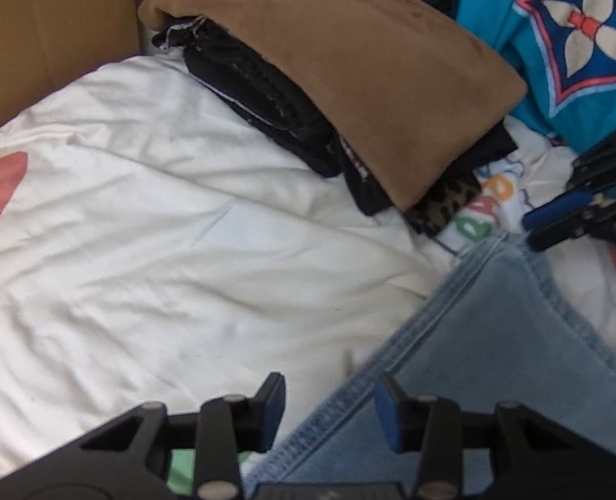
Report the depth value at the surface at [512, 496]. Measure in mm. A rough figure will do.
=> Its depth is about 48 millimeters.
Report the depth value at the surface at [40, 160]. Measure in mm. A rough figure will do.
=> Its depth is about 259 millimeters.
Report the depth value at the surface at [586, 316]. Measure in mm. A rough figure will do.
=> Its depth is about 254 millimeters.
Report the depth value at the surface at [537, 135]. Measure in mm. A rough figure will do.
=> Its depth is about 394 millimeters.
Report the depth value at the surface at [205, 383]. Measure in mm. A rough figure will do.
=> Its depth is about 195 millimeters.
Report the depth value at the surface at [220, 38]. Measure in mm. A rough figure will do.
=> Its depth is about 265 millimeters.
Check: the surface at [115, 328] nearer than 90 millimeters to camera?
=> no
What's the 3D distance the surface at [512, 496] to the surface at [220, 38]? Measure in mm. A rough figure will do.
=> I'd say 323 millimeters.
